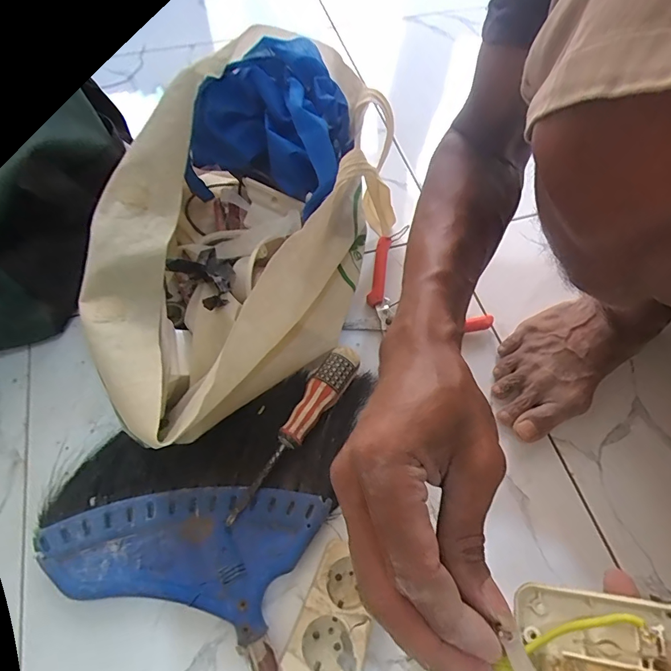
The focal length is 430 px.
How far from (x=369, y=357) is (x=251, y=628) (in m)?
0.258

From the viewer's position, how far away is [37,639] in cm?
33.8

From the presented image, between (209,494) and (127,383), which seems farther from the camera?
(209,494)

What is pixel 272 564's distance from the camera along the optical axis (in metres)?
0.357

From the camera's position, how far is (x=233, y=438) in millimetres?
419

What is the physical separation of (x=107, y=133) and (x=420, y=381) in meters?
0.493

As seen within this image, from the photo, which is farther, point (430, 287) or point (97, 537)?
point (97, 537)

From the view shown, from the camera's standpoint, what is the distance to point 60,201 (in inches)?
16.50

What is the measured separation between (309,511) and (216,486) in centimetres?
8.7

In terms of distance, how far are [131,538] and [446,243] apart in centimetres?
35.3

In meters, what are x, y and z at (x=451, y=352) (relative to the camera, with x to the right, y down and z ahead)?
(0.060, 0.009, 0.219)

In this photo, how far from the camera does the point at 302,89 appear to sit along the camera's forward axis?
422 millimetres

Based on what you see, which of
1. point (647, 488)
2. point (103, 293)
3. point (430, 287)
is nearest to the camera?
point (430, 287)

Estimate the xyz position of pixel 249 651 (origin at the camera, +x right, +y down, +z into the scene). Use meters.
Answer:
(-0.067, 0.245, 0.331)

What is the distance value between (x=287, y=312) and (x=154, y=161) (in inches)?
6.98

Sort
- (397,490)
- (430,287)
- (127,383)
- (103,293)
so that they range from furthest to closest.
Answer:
(103,293) > (127,383) > (430,287) > (397,490)

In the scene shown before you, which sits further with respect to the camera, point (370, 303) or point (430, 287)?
point (370, 303)

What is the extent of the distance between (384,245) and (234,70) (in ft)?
0.791

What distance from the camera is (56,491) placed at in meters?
0.381

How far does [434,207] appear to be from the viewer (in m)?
0.320

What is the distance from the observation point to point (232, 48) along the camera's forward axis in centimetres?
39.6

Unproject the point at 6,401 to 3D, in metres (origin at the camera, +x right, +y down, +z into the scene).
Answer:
(-0.332, 0.067, 0.431)

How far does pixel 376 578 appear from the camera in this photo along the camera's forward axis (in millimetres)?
170
